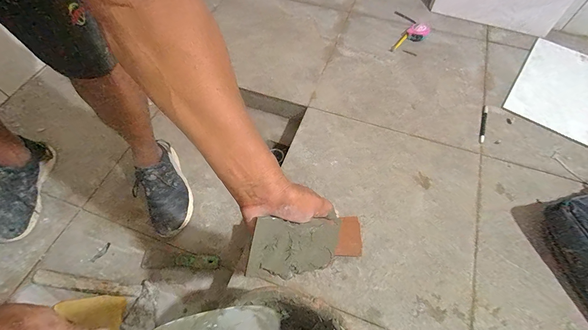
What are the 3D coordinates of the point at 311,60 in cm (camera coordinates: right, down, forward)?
(5.5, -33.9, 90.7)

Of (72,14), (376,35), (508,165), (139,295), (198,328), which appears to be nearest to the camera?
(198,328)

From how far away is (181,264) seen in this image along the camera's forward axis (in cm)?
69.0

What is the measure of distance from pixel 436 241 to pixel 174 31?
641 millimetres

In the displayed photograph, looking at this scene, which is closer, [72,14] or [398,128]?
[72,14]

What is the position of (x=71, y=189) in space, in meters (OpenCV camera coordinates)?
(-0.624, 0.068, 0.789)

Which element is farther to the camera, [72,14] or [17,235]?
[17,235]

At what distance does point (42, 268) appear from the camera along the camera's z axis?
2.204 ft

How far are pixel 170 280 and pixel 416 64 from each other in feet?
2.984

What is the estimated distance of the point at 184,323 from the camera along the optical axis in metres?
0.256

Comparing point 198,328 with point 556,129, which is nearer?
point 198,328

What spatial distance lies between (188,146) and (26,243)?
45.9 centimetres

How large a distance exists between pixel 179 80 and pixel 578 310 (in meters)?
0.829

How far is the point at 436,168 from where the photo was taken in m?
0.714

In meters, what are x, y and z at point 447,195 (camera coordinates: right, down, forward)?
(0.372, 0.074, 0.683)

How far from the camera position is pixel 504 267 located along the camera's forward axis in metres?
0.606

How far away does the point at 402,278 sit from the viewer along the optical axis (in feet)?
1.961

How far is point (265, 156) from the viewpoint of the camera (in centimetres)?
32.7

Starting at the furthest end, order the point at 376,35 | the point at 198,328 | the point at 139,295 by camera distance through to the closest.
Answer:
1. the point at 376,35
2. the point at 139,295
3. the point at 198,328

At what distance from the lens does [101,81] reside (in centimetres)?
51.7

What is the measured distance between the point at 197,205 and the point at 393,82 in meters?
0.665

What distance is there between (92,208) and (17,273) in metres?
0.199

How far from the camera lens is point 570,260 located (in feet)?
1.881
